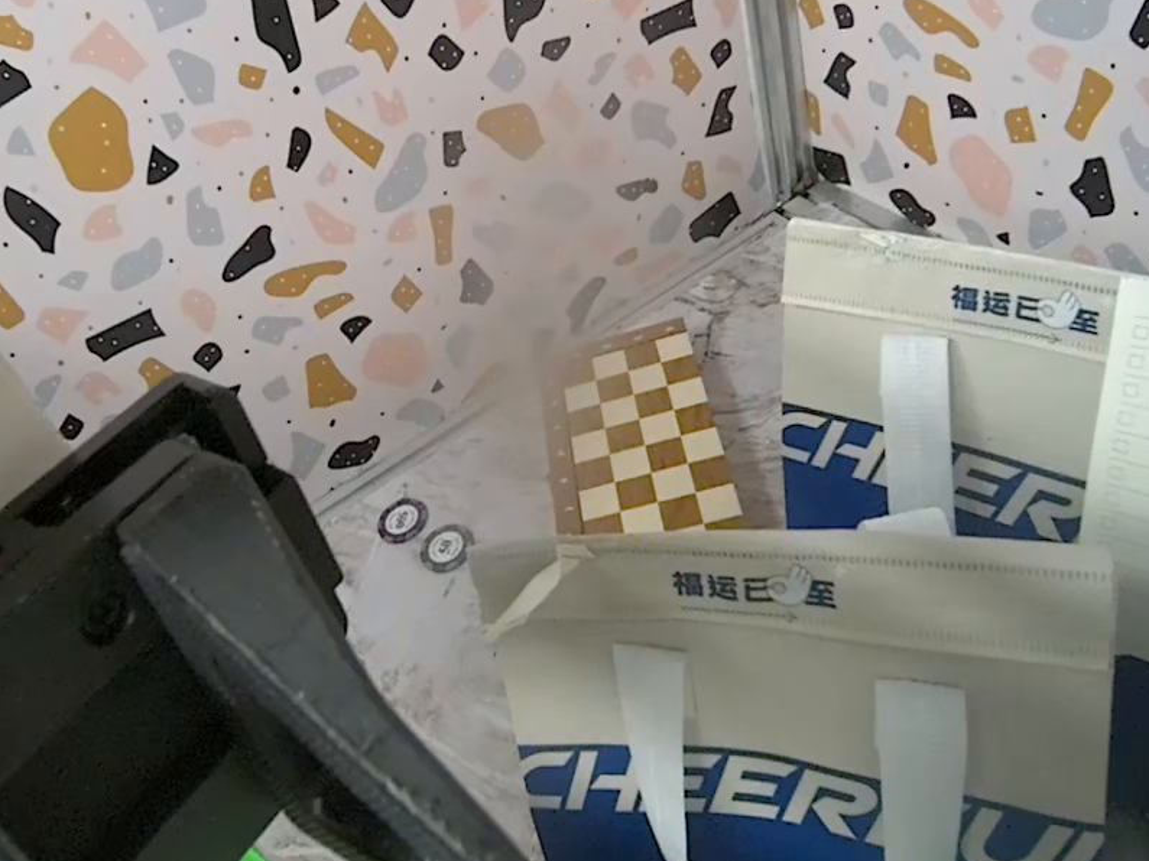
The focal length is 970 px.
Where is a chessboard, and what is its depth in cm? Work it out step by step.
Position in the image: (638, 455)
Endpoints: (550, 443), (715, 422)
Size in pixels = √((715 − 550)² + (443 − 422)²) = 166 px
Physical size ≈ 11.8 cm
Depth = focal length × physical size / size in pixels = 970 × 11.8 / 166 = 69.0 cm
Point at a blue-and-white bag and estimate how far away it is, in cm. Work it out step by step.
Position in the image: (859, 689)
Endpoints: (524, 769), (1102, 803)
Size in pixels = √((1102 − 524)² + (803 − 769)²) = 579 px
Physical size ≈ 19.0 cm
Depth = focal length × physical size / size in pixels = 970 × 19.0 / 579 = 31.8 cm
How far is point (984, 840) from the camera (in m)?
0.313
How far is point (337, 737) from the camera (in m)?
0.120
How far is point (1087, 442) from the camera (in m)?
0.367
